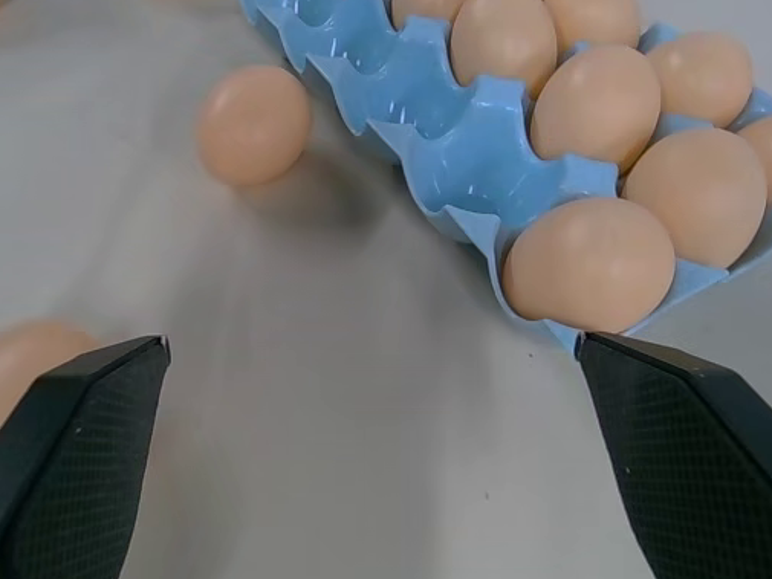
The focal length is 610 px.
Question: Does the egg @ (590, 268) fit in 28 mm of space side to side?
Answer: No

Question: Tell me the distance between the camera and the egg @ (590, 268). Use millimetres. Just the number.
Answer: 168

